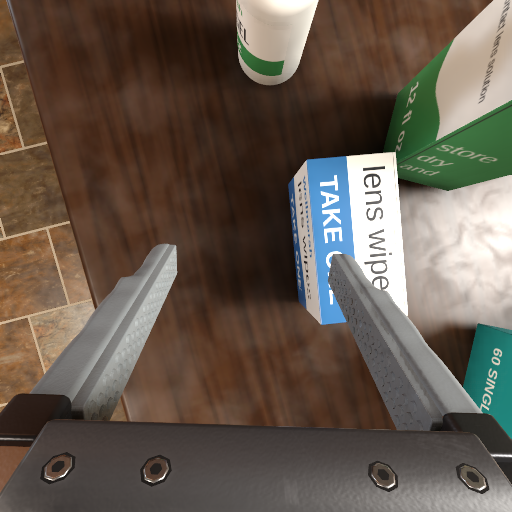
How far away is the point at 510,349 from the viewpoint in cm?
26.3

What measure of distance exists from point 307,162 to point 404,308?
0.117 metres

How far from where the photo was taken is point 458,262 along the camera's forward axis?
0.301 meters

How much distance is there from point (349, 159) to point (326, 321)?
0.108 meters

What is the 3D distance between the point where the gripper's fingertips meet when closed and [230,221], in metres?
0.130

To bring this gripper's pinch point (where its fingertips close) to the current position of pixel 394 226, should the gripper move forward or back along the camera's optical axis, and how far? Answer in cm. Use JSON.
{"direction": "forward", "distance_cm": 4.2}

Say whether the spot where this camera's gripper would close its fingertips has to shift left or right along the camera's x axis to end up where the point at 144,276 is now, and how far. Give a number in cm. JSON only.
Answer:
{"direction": "left", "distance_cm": 4.4}

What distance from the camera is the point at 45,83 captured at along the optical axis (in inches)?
11.03

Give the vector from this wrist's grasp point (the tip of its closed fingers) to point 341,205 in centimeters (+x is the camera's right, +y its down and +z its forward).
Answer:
(5.7, -3.7, 4.1)

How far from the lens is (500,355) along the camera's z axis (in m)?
0.271

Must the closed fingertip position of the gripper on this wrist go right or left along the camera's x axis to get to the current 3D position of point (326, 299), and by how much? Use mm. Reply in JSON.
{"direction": "right", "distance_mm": 48}

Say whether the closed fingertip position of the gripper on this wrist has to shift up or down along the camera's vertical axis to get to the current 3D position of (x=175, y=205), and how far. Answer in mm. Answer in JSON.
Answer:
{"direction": "up", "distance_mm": 50}

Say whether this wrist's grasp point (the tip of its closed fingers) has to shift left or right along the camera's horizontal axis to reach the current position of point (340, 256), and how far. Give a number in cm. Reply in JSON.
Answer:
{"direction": "right", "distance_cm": 4.4}

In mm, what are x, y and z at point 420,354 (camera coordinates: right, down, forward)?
(50, 30, 96)

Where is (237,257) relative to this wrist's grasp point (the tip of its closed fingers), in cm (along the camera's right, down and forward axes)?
(-1.6, -0.3, 12.4)

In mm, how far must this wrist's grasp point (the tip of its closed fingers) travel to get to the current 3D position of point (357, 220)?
84

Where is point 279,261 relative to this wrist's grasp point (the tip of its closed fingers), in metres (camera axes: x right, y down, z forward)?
(0.023, 0.001, 0.126)

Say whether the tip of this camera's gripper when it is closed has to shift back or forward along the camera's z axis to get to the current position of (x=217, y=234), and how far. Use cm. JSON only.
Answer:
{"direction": "forward", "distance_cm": 12.3}

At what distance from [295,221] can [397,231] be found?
0.086 m

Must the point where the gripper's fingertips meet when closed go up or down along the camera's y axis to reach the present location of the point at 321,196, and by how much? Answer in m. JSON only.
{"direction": "up", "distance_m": 0.043}
